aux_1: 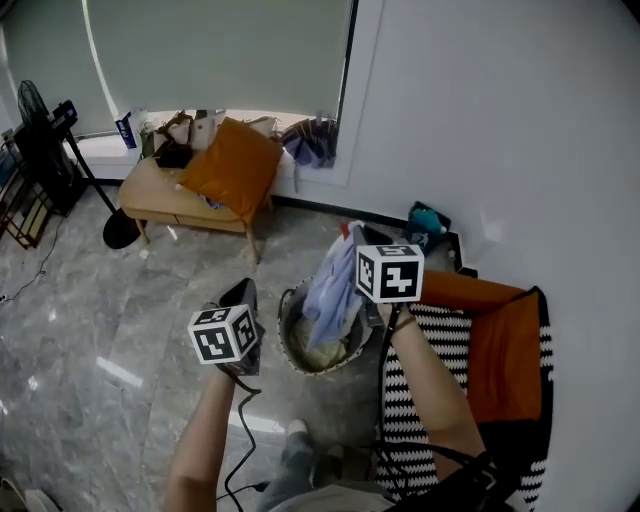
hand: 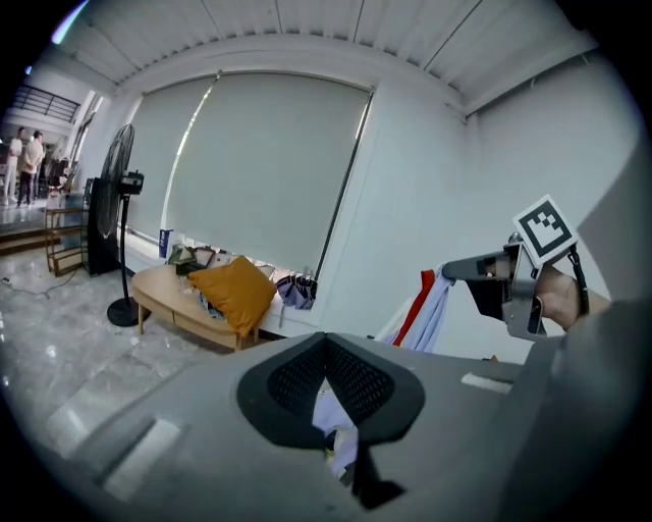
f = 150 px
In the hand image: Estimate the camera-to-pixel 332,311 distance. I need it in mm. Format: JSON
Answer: {"value_mm": 1183}
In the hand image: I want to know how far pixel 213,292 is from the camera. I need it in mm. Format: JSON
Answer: {"value_mm": 600}
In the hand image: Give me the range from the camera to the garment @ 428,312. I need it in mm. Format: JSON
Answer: {"value_mm": 215}
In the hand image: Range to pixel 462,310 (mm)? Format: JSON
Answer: {"value_mm": 880}
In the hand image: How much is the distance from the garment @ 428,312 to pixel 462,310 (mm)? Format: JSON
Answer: {"value_mm": 1126}
